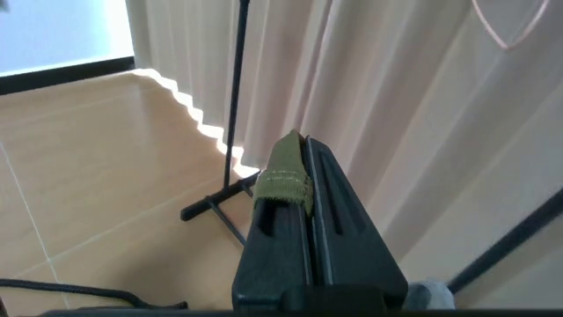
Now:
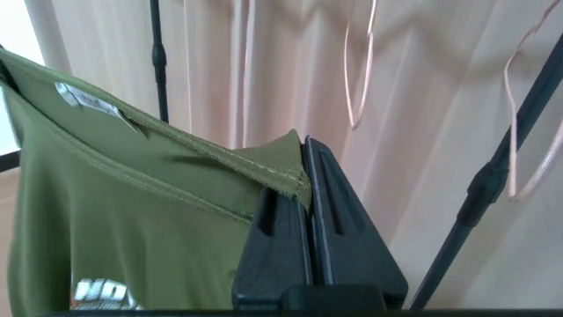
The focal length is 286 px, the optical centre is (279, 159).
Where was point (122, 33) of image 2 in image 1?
out of view
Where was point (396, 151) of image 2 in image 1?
[490, 112]
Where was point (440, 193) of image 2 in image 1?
[528, 166]
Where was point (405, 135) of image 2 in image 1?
[508, 95]
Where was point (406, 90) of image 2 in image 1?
[529, 41]
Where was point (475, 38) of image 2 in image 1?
out of view
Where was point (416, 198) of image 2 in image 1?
[497, 167]
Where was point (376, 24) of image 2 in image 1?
out of view
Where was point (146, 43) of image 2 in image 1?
out of view
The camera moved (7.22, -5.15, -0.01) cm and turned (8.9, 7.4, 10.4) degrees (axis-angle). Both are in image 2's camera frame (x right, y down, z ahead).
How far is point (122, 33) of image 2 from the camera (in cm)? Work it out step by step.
In image 1: out of view, so can't triangulate
Estimated depth: about 86.8 cm
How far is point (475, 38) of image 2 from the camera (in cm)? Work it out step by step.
In image 1: out of view, so can't triangulate
Estimated depth: about 45.8 cm
